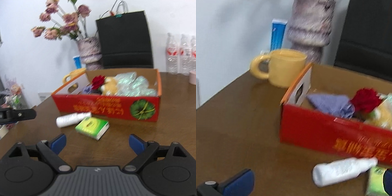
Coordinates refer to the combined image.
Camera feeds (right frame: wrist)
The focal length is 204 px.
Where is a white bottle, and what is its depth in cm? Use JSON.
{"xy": [342, 171], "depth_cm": 25.7}
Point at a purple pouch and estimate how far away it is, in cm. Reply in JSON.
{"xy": [332, 104], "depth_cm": 41.2}
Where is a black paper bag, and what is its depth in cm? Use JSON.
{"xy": [389, 30], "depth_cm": 49.8}
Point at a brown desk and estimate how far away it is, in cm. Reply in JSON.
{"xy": [212, 145], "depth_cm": 28.0}
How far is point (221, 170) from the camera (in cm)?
24.4
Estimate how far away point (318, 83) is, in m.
0.498
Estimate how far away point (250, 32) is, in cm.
67.7
